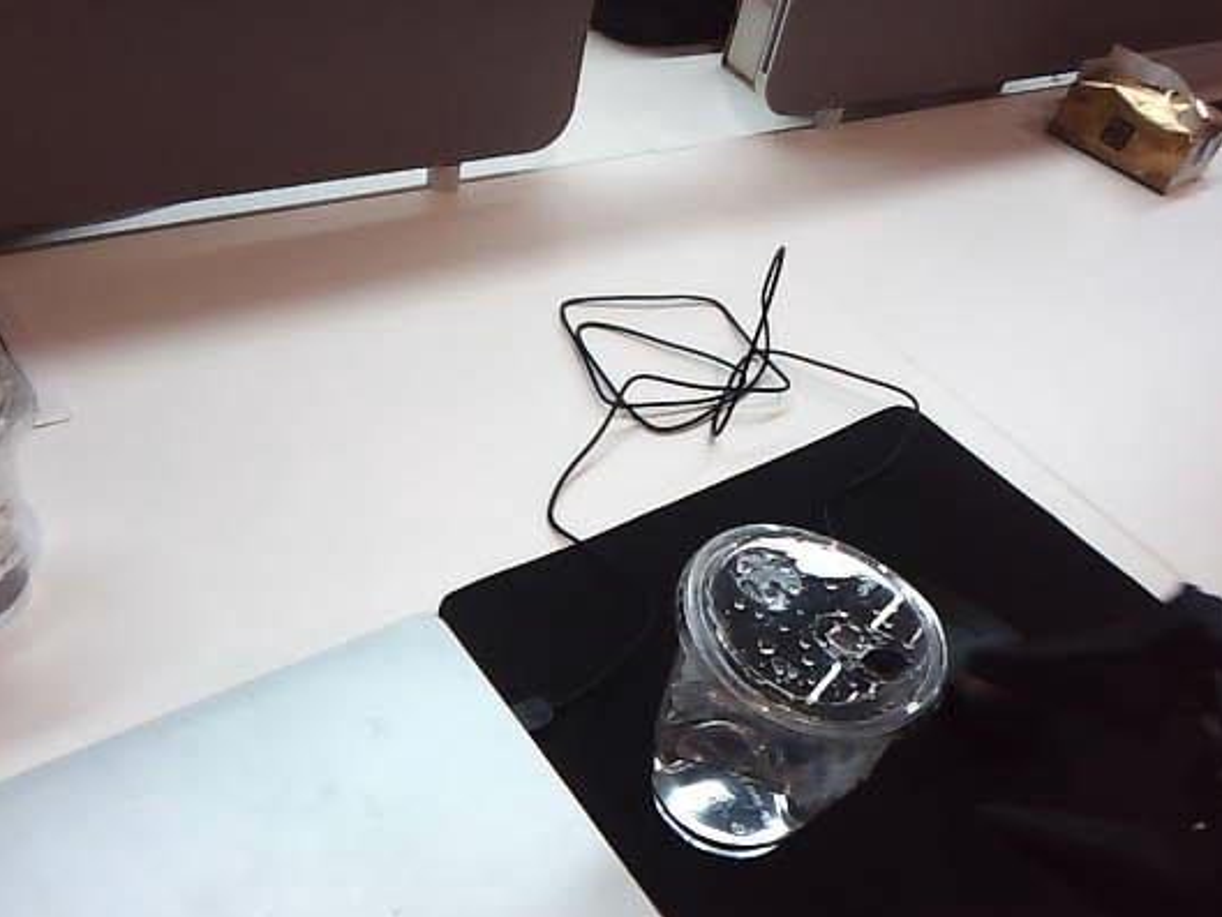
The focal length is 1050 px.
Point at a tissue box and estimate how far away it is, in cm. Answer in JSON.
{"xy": [1128, 114], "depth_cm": 99.8}
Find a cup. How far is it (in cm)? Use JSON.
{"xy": [809, 664], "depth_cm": 35.7}
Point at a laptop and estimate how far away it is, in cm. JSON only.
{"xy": [209, 911], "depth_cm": 36.6}
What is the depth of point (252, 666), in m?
0.460
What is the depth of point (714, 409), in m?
0.648
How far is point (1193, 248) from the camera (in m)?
0.947
